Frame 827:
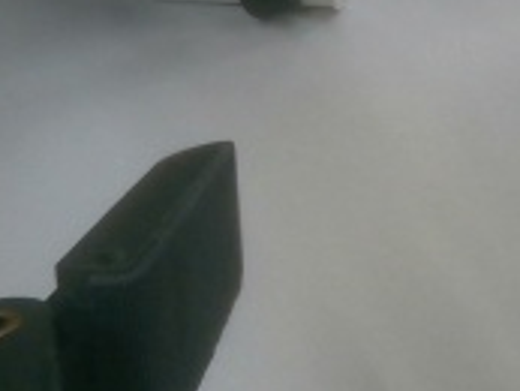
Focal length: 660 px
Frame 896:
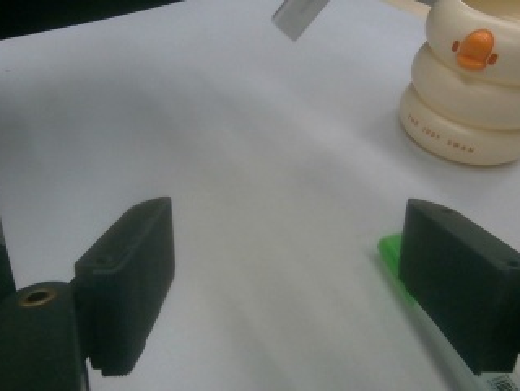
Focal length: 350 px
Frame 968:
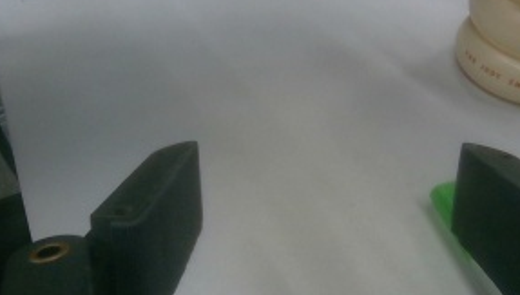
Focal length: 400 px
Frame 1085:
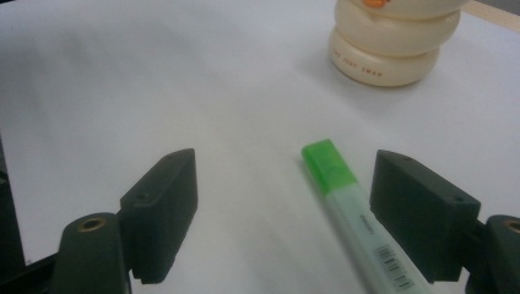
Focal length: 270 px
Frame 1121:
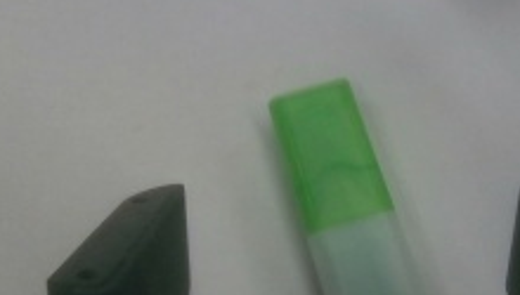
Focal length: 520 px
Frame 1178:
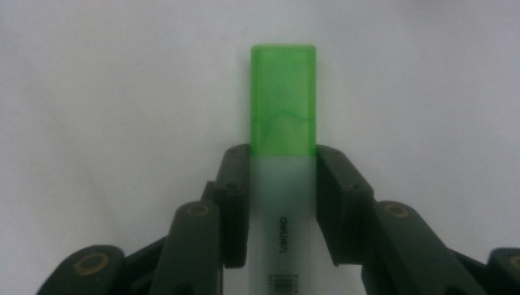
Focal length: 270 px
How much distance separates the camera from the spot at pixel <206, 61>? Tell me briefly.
I'd estimate 11.2 centimeters.
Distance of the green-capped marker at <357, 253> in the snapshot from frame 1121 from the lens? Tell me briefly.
Approximately 12.6 centimeters.
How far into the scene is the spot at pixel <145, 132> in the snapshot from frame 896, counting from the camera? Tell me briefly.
The depth is 29.3 centimeters.
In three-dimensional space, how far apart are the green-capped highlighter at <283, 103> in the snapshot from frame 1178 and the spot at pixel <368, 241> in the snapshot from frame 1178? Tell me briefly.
About 4.3 centimeters apart.
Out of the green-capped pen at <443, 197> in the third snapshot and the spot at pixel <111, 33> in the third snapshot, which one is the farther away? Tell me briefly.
The spot at pixel <111, 33> in the third snapshot, it's more distant.
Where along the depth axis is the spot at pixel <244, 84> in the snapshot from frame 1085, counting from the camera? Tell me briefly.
I'd say 26.0 centimeters.
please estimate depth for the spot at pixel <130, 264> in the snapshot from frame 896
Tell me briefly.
I'd say 6.9 centimeters.
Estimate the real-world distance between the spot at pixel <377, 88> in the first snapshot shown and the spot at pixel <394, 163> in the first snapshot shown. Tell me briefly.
Looks like 4.0 centimeters.
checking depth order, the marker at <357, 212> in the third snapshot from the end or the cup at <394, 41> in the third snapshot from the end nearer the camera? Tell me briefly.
It's the marker.
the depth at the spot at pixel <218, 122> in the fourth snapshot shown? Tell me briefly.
23.1 centimeters, roughly.
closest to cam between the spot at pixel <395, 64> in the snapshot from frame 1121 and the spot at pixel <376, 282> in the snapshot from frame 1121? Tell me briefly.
The spot at pixel <376, 282> in the snapshot from frame 1121 is closer to the camera.
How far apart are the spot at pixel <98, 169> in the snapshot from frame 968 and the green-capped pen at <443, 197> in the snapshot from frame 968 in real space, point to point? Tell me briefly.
approx 19.6 centimeters
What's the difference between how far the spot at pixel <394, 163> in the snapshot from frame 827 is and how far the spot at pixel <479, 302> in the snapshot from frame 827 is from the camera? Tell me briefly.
I'd say 3.7 centimeters.
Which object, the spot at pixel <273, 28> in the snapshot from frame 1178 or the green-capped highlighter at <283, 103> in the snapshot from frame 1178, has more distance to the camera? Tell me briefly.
The spot at pixel <273, 28> in the snapshot from frame 1178 is the more distant one.
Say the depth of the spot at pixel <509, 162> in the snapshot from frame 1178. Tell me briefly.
11.4 centimeters.
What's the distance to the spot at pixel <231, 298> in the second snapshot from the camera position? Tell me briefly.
19.4 centimeters.
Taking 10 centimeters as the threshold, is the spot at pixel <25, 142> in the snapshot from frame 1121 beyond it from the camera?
Yes
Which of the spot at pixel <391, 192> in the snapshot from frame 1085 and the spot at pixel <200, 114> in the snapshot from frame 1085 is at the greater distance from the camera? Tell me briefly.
It would be the spot at pixel <200, 114> in the snapshot from frame 1085.
